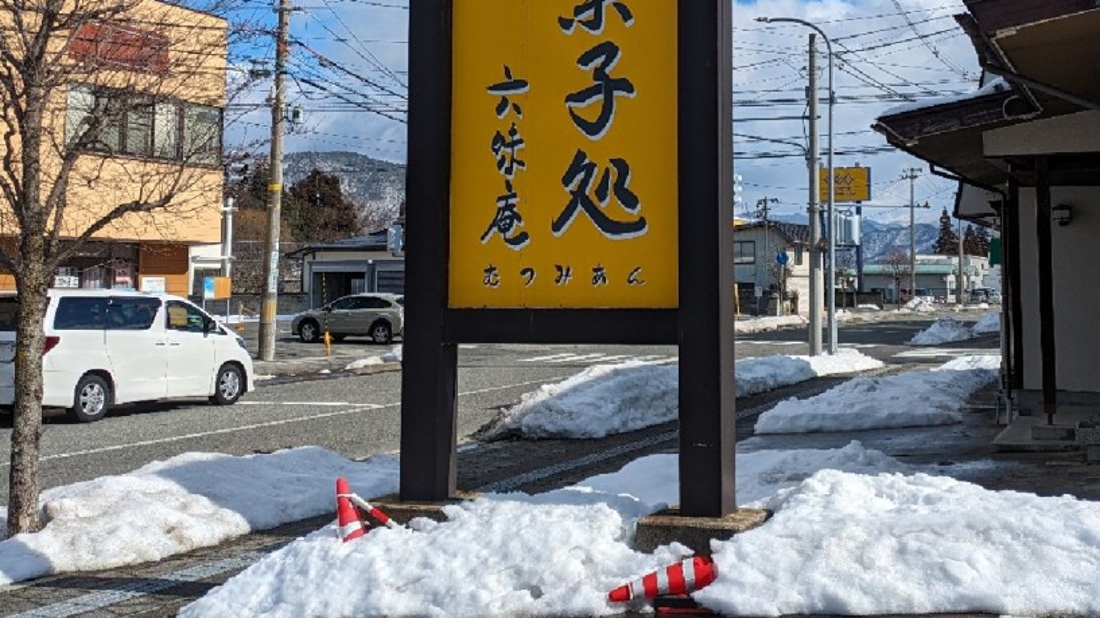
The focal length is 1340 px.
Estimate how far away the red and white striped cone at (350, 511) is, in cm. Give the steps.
Endpoints: (337, 478), (358, 538)
True size: about 34.4 cm
Apparent size = sqrt((358 - 337)^2 + (538 - 478)^2) = 64 px
Distance from the camera = focal length * true size / apparent size = 1340 * 34.4 / 64 = 720.2 cm
